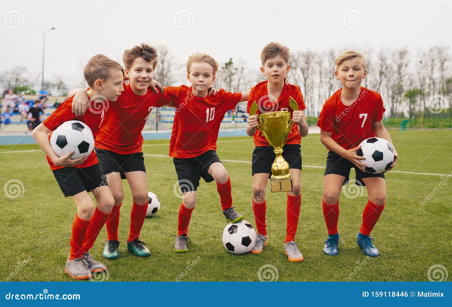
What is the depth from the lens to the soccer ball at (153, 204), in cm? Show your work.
Edge pixels: (151, 192), (149, 217)
True size across the line of sight ≈ 34.1 cm
Apparent size = √((151 − 149)² + (217 − 192)²) = 25 px
Focal length ≈ 340 px
Distance = focal length × true size ÷ apparent size = 340 × 34.1 ÷ 25 = 463.8 cm
